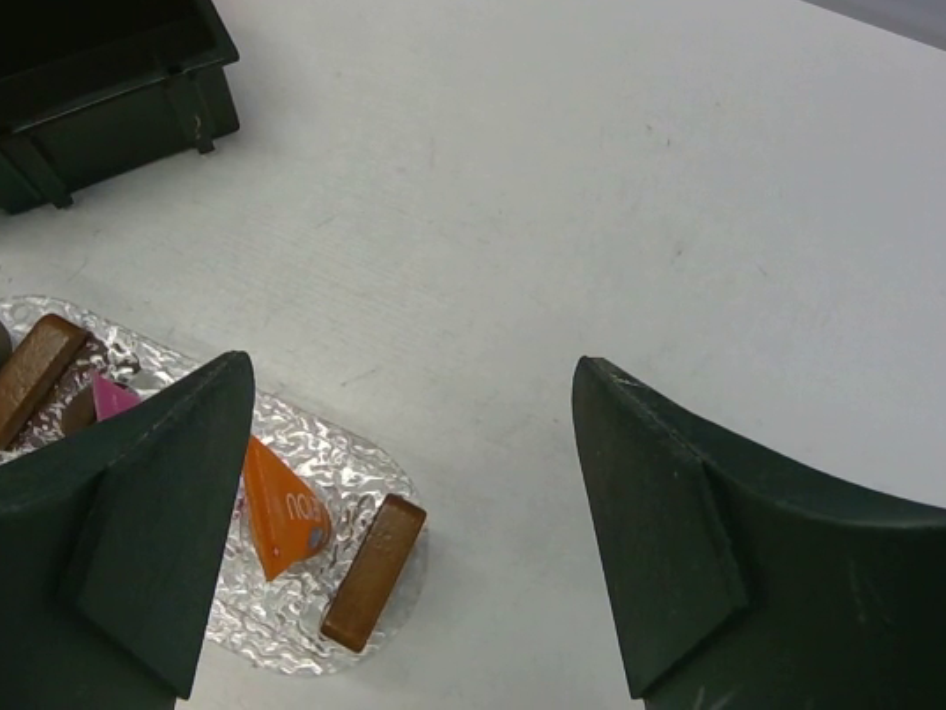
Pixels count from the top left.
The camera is thirty-eight centimetres above the tabletop.
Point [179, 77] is eight centimetres above the tabletop.
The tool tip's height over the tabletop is twenty-three centimetres.
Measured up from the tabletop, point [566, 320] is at zero centimetres.
